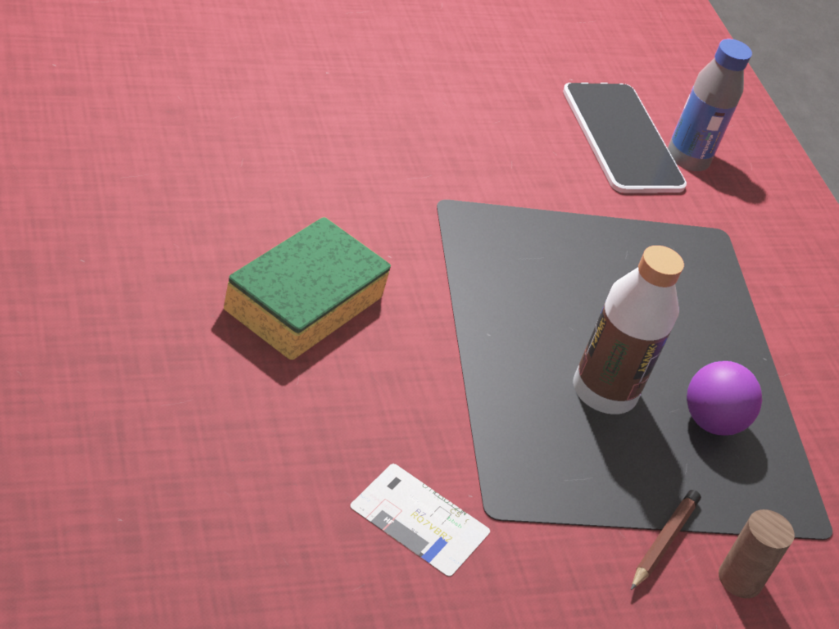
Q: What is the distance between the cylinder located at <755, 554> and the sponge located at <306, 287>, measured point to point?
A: 379 mm
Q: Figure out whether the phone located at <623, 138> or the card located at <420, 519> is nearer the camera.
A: The card
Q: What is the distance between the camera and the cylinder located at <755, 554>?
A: 1035 mm
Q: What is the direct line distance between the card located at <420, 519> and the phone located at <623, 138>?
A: 512 mm
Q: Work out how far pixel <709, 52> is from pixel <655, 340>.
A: 562 mm
